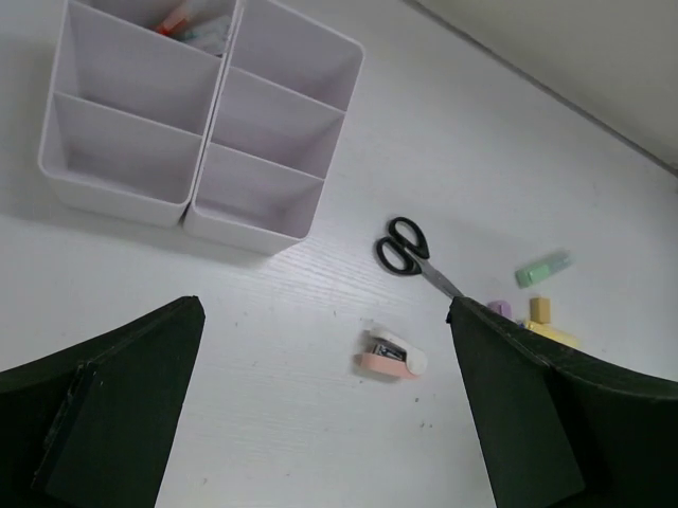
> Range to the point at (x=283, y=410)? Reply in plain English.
The distance between the lens and the point at (x=283, y=410) is 37.4 cm.
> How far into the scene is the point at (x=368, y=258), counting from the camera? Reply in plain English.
The depth at the point at (x=368, y=258) is 44.4 cm.
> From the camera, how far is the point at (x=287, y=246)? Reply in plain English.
Relative to the camera, the point at (x=287, y=246) sits at a depth of 35.8 cm.
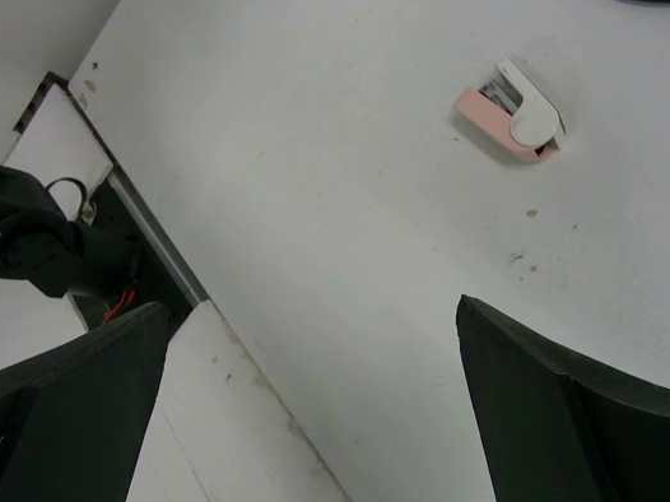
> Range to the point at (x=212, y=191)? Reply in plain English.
The distance between the lens and the point at (x=212, y=191) is 43.7 cm.
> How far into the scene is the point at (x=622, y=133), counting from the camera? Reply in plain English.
The depth at the point at (x=622, y=133) is 27.7 cm.
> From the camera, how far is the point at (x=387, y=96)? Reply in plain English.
Relative to the camera, the point at (x=387, y=96) sits at a depth of 36.1 cm.
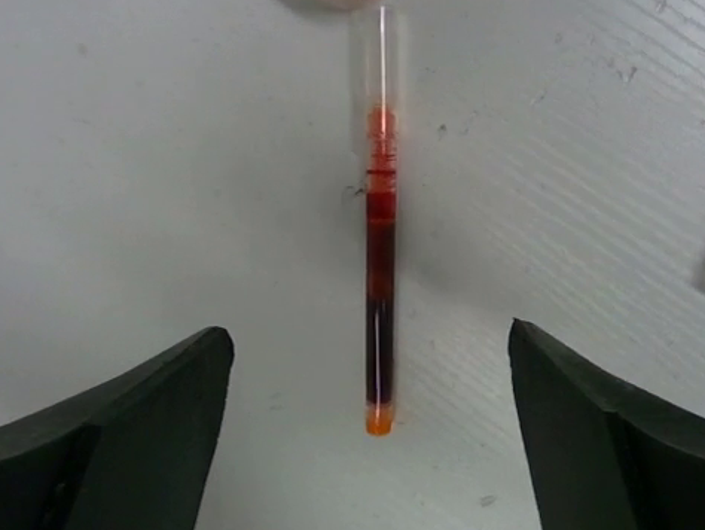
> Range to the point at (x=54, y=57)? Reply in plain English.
The distance between the lens and the point at (x=54, y=57) is 21.6 cm.
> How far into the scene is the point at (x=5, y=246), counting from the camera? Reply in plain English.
The depth at the point at (x=5, y=246) is 24.2 cm.
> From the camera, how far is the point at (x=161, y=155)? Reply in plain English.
Relative to the camera, the point at (x=161, y=155) sits at a depth of 21.3 cm.
